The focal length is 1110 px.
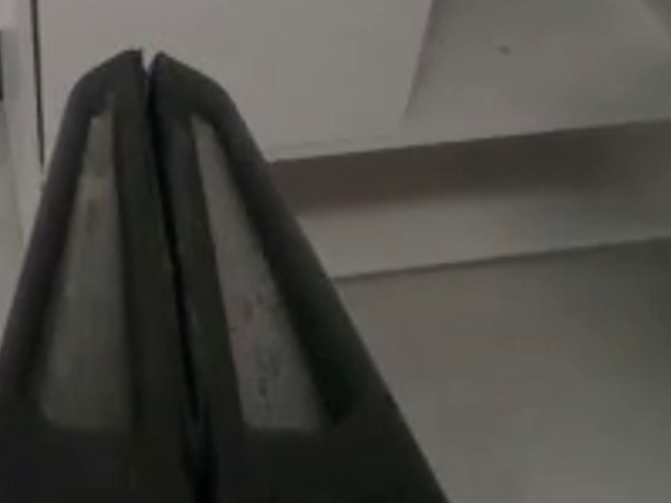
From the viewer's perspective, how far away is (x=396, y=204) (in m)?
0.81

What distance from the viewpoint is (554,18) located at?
797mm

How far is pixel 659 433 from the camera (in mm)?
750

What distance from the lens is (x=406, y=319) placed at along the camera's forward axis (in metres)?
0.77

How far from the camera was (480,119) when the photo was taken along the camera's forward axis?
725 mm

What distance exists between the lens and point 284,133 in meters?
0.66

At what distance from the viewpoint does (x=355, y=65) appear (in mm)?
638

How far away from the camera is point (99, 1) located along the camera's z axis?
1.781 ft
